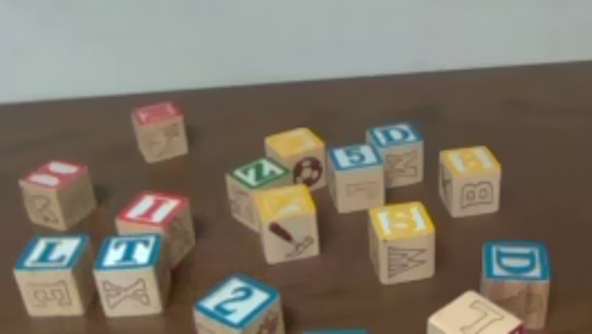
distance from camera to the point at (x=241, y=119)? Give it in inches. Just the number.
22.5

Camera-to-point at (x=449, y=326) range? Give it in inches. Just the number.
12.1

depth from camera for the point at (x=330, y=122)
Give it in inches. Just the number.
21.8

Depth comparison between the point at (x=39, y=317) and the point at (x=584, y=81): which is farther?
point at (x=584, y=81)

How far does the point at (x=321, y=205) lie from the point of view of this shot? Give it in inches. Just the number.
17.8

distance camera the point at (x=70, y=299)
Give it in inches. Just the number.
14.9

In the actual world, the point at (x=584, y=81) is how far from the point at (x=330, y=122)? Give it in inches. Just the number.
8.4

